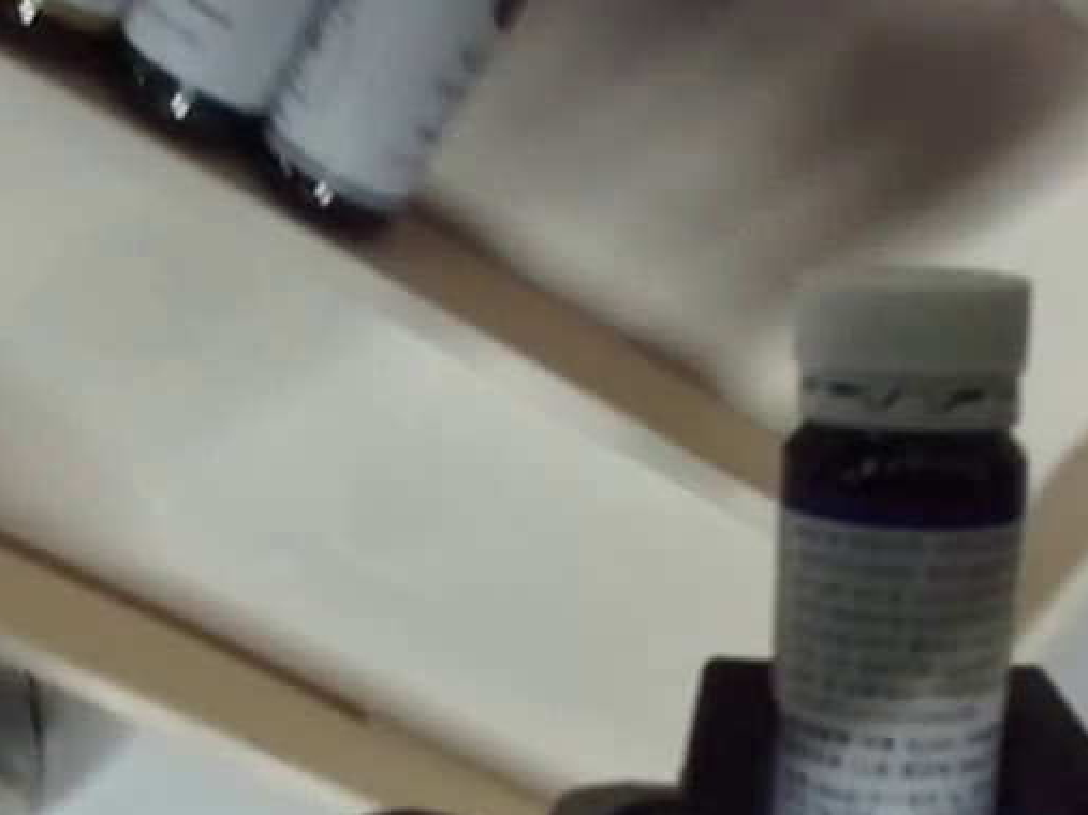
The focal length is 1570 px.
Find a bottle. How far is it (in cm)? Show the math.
Pixel: (889, 670)
Edge pixels: (772, 659), (1012, 671)
Apparent span = √((1012 - 772)² + (671 - 659)²) = 240 px
True span ≈ 2.4 cm
Depth = focal length × true span / apparent span = 1570 × 2.4 / 240 = 15.7 cm
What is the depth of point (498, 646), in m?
0.298
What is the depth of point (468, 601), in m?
0.293
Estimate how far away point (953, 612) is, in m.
0.151
